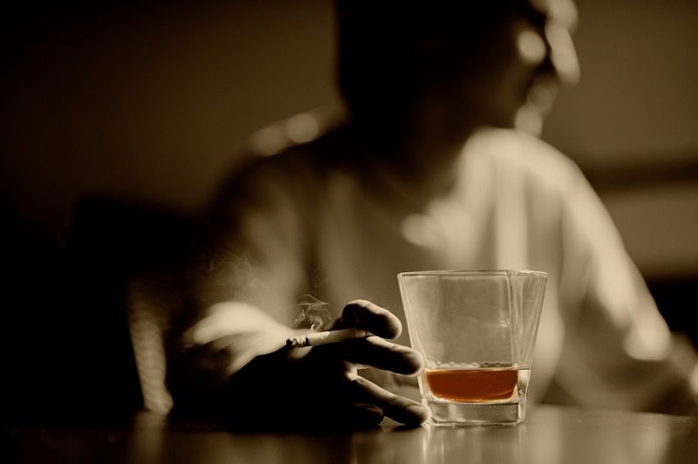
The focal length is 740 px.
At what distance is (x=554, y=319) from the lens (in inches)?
49.3

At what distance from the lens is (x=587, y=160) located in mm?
1280

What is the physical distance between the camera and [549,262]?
1.27 metres

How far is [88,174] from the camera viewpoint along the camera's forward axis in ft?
4.23

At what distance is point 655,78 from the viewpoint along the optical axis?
1289mm

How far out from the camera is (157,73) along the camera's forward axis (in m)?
1.31

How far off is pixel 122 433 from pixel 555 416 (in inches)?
18.1

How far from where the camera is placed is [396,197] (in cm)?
126

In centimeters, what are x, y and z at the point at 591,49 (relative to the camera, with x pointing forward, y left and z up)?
(129, -43, 32)

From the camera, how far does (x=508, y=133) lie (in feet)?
4.25

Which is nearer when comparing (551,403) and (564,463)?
(564,463)

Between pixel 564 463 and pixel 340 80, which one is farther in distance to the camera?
pixel 340 80

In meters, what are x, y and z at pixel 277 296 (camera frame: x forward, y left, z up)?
(1.21, 0.12, -0.11)

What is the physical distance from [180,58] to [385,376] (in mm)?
685

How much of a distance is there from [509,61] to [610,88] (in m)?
0.18

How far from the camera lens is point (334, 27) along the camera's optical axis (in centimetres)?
129

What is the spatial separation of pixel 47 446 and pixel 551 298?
2.98ft

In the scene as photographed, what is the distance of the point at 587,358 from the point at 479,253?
10.0 inches

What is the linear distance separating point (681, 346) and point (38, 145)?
3.84ft

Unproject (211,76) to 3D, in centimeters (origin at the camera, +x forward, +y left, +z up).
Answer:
(129, 24, 27)

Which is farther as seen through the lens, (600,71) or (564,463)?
(600,71)
